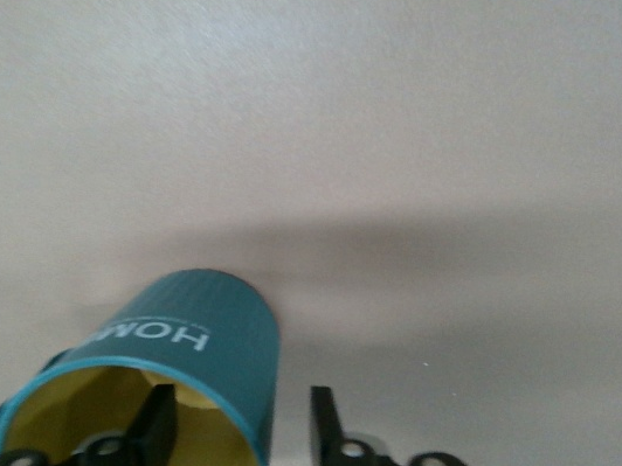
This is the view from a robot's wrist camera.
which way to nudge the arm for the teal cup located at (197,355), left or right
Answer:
left
